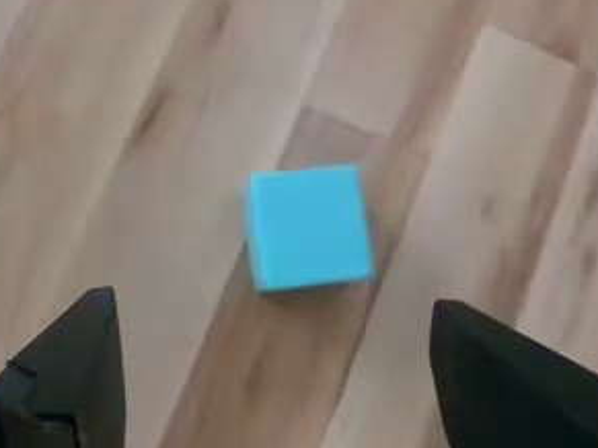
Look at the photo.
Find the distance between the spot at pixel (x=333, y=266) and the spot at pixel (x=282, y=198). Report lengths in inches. ~0.9 inches
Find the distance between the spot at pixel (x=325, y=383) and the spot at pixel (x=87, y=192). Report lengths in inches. ~3.5 inches
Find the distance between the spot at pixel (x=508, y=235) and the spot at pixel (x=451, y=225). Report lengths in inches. ~0.7 inches
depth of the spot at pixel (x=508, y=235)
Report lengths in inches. ~8.3 inches
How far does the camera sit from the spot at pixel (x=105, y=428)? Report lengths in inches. ~3.1 inches
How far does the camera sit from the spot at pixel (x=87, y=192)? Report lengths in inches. ~7.5 inches
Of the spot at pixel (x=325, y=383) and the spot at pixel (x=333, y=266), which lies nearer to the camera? The spot at pixel (x=333, y=266)
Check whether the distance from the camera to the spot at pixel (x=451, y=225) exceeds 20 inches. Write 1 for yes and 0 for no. 0
